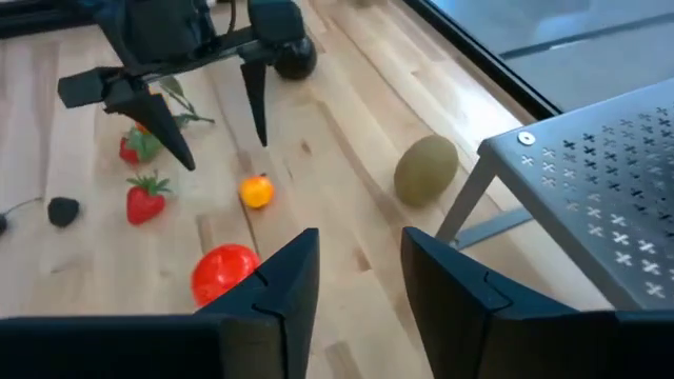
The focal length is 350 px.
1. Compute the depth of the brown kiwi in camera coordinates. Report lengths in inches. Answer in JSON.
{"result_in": 12.2}
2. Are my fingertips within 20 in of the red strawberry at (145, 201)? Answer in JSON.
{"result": true}
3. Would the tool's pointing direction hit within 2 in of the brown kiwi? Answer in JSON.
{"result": false}
